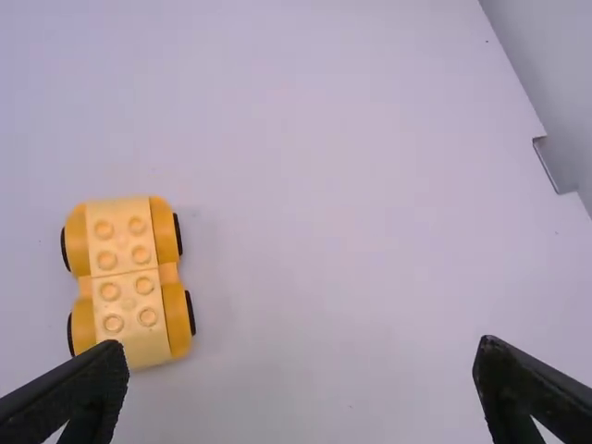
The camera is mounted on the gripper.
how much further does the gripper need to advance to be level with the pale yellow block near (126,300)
About 7.2 cm.
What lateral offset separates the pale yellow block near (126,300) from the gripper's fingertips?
8.4 cm left.
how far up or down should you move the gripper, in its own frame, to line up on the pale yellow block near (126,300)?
3.6 cm down.
